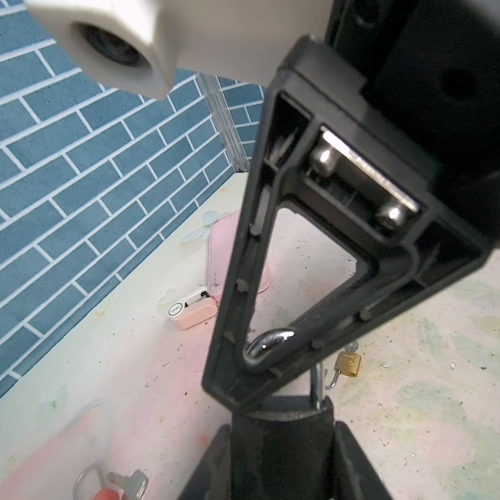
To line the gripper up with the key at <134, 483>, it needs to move 14.1 cm left.
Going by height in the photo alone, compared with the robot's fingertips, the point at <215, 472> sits lower.
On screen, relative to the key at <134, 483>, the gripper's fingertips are higher.
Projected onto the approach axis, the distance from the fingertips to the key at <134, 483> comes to 9.9 cm.
